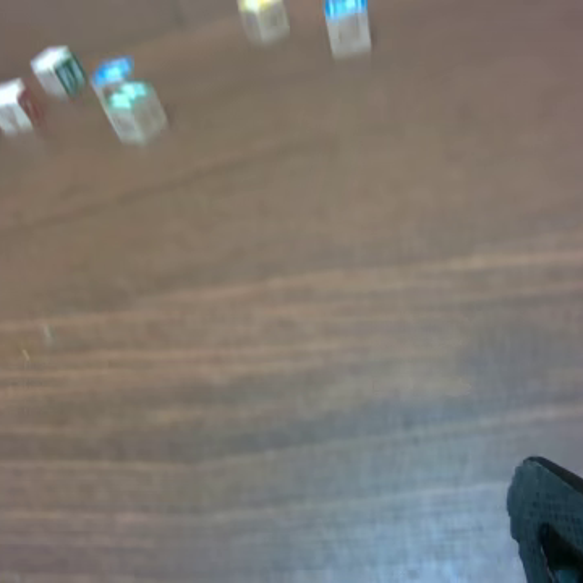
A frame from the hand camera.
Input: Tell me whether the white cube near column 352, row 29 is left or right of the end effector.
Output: Right
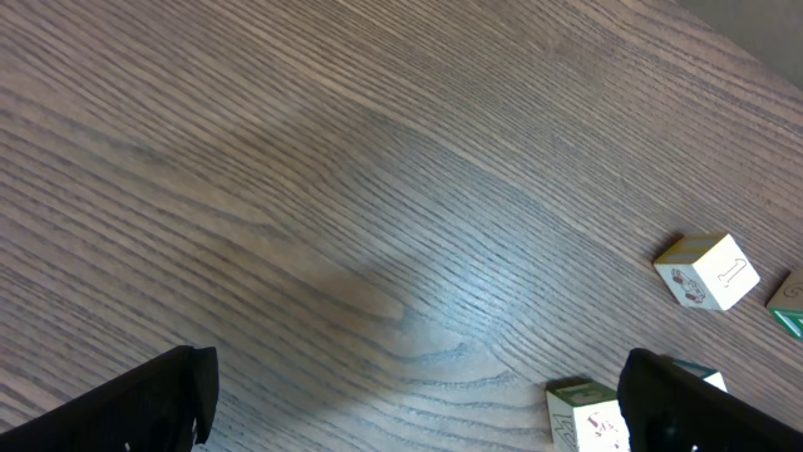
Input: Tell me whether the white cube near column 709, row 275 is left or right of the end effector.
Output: Right
